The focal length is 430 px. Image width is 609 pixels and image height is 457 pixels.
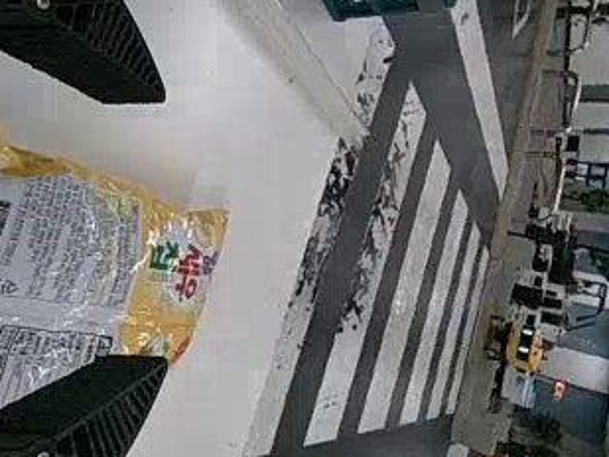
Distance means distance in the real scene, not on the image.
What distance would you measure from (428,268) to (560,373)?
1090.3cm

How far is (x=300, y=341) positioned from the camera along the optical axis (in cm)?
208.6

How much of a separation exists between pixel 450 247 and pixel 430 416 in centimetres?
189.5

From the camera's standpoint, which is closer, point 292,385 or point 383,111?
point 292,385

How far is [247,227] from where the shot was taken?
0.500m

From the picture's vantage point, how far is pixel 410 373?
3655 mm

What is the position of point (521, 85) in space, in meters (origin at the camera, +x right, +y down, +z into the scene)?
(3.200, -2.110, 6.114)

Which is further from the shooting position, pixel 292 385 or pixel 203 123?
pixel 292 385

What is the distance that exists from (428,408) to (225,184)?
4563 mm

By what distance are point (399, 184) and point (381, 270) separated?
1.910 ft

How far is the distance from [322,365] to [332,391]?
26.0cm

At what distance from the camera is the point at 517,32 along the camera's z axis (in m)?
5.282

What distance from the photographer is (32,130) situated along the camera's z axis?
0.990 feet

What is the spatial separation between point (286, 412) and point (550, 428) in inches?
481.52

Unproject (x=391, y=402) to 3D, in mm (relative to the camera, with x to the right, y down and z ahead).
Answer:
(688, 1378, 3343)

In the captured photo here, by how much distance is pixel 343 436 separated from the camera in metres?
2.685

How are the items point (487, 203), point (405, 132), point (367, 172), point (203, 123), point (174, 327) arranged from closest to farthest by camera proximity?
point (174, 327) < point (203, 123) < point (367, 172) < point (405, 132) < point (487, 203)

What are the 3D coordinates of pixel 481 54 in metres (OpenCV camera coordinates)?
(1.708, -1.680, 4.008)

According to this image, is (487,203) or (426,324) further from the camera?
(487,203)

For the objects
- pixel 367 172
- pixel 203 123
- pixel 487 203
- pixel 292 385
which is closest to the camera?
pixel 203 123

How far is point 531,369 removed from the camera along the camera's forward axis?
6.049m

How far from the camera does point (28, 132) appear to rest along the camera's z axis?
299 mm

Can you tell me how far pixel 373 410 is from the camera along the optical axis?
10.044ft
